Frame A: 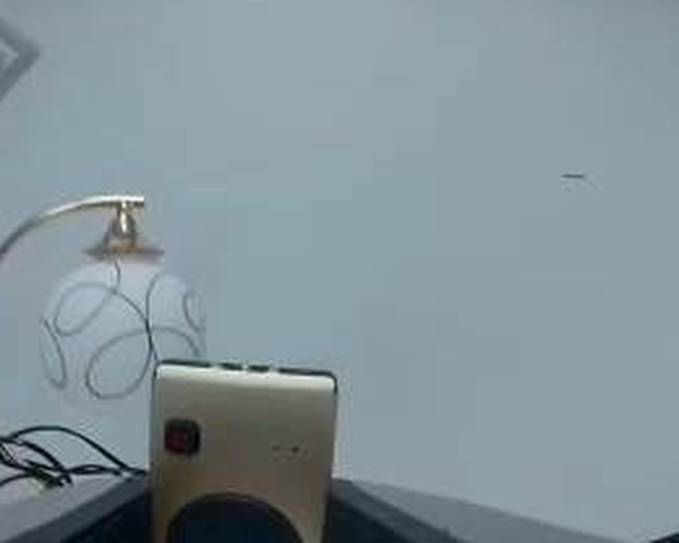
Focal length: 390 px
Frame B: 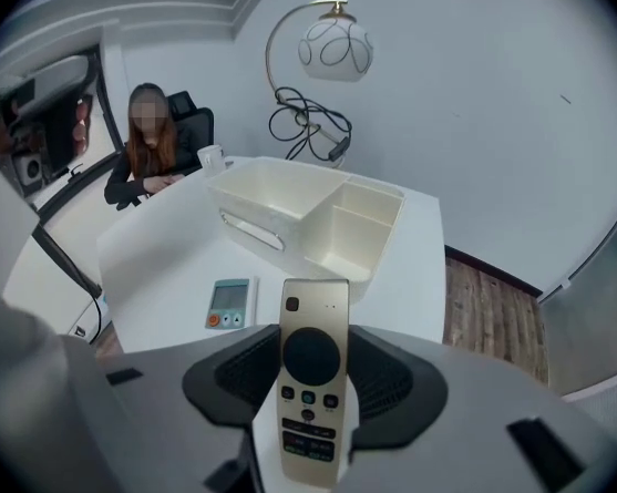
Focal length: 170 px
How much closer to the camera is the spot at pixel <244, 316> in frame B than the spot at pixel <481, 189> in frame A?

1012 mm

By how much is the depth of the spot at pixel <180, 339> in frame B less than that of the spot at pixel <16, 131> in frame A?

923 mm

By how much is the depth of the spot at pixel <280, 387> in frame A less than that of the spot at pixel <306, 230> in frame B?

62 mm

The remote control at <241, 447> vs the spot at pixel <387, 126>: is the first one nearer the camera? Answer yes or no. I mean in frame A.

yes

